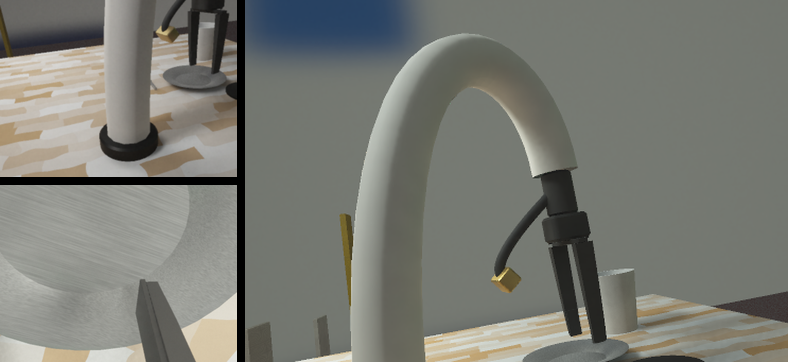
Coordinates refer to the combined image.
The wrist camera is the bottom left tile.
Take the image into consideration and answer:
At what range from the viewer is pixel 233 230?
0.129 metres

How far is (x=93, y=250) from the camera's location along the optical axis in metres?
0.137

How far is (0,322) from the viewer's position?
148 millimetres

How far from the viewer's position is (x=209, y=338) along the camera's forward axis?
19.2cm

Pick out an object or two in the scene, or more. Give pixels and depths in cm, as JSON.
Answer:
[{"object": "plate", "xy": [87, 217], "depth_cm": 12.6}]

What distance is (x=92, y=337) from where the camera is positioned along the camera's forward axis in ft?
0.531

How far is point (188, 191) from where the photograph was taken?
12.3 cm

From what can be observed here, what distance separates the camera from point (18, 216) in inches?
4.79

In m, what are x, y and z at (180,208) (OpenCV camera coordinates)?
(0.023, -0.025, 0.128)

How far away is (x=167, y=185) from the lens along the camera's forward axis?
121 millimetres
